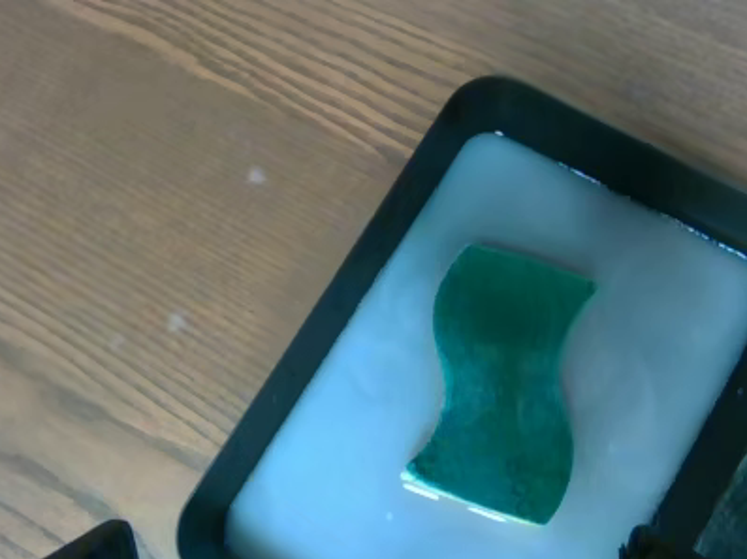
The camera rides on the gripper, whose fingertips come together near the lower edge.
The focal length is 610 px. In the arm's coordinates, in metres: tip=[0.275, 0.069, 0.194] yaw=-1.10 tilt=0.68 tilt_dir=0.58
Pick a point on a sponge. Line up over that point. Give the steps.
Sponge: pixel (503, 383)
Spot straight below the gripper: (410, 502)
Error right in the image ≈ 0.042 m
Error up in the image ≈ 0.053 m
Image right, in the arm's axes = (cos(yaw), sin(yaw)) = (cos(-1.10), sin(-1.10)) = (0.454, -0.891)
Image up, in the arm's axes = (-sin(yaw), cos(yaw)) = (0.891, 0.454)
Move = error right × image right + error up × image up = 0.042 × (0.454, -0.891) + 0.053 × (0.891, 0.454) = (0.066, -0.013) m
Target = tip + move = (0.275, 0.069) + (0.066, -0.013) = (0.341, 0.056) m
Distance to move = √(0.066² + (-0.013)²) = 0.067 m
Lined up before the move (within 0.02 m)? 0.067 ≥ 0.02, so no
